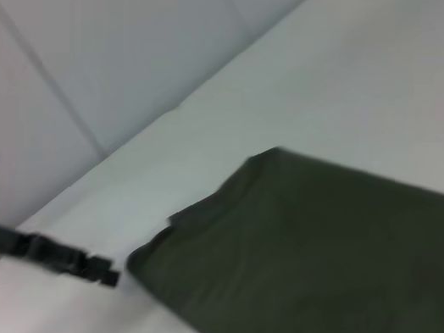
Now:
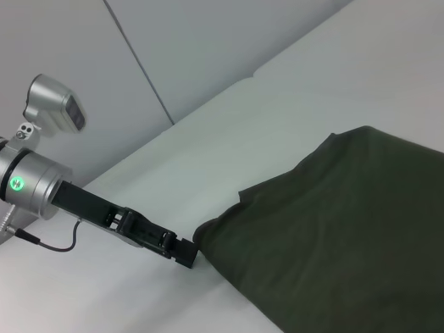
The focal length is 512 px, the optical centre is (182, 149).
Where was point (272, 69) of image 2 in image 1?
[195, 99]
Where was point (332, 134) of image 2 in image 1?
[249, 156]
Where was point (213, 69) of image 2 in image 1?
[140, 102]
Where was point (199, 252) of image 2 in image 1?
[129, 276]
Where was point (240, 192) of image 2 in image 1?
[168, 218]
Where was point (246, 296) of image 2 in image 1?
[177, 314]
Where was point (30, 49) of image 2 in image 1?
out of view
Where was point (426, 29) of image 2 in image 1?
[328, 56]
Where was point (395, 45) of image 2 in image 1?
[302, 72]
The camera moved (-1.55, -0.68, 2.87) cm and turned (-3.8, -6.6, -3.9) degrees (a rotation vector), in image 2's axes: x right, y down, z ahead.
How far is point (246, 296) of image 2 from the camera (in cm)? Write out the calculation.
Same point in image 1: (177, 314)
Lens distortion: small
Without the rotation = (177, 314) rotated by (3.8, 6.6, 3.9) degrees = (226, 279)
Shift in x = 226 − 246 = -20 px
Pixels from centre = 226 − 182 = 44 px
Depth = (focal length × move right − pixels from centre × move ahead) / shift = (512 × (-1.55) − 44 × 2.87) / (-20) = (-793.6 − 126.28) / (-20) = -919.88 / (-20) = 46.0 cm
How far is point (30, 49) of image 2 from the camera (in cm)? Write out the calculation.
Same point in image 1: out of view, so can't triangulate
Depth by eye ≈ 77.0 cm
